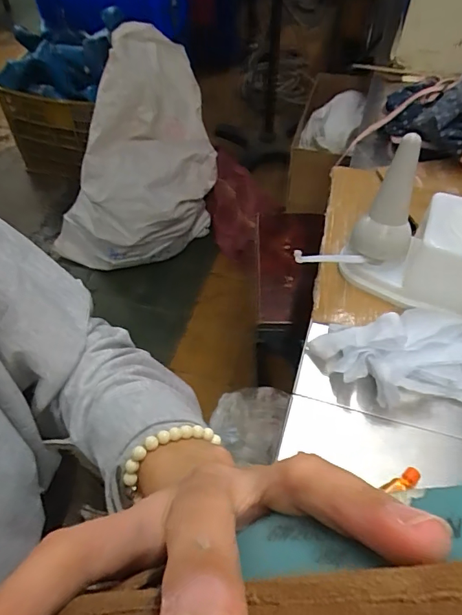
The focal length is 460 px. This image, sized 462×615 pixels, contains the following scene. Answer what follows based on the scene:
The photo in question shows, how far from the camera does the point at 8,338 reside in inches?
10.45

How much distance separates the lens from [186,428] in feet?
0.859

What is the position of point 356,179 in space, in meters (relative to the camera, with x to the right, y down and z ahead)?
(0.198, -0.202, 0.715)

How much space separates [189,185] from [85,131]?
0.490 m

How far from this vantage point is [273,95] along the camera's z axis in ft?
7.198

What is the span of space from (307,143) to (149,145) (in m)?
0.512

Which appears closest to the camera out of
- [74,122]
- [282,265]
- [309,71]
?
[282,265]

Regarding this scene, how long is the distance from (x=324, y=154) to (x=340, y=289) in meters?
0.892

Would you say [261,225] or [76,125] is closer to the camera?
[261,225]

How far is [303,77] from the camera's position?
228.6cm

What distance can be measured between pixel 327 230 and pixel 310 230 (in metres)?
0.281

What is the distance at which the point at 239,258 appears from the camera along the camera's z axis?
1653 millimetres

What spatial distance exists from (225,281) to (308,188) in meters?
0.479

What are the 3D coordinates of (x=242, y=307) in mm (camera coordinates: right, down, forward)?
(43, -1, 1638)

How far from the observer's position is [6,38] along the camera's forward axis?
7.575ft

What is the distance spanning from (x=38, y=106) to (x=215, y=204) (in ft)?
2.411

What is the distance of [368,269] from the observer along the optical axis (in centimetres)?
55.5

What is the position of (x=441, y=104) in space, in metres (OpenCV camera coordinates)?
(0.305, -0.295, 0.660)

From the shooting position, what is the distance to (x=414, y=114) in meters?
0.714

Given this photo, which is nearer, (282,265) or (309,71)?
(282,265)

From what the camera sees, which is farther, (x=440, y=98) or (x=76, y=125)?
(x=76, y=125)

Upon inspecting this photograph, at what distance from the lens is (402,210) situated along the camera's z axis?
1.684 ft

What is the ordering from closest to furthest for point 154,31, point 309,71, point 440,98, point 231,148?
point 440,98 → point 154,31 → point 231,148 → point 309,71
